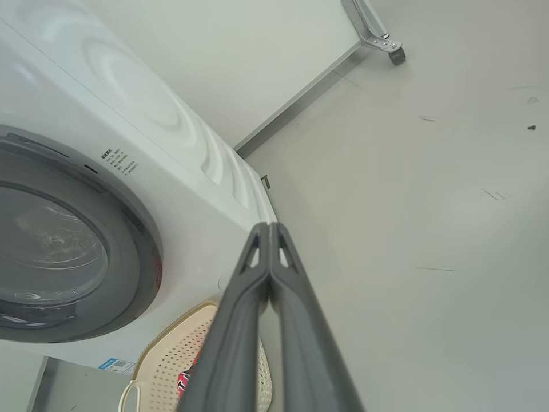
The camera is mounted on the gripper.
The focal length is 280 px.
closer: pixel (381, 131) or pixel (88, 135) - pixel (88, 135)
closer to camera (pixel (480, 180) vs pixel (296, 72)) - pixel (480, 180)
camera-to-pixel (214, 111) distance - 107 cm
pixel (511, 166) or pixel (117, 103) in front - pixel (117, 103)
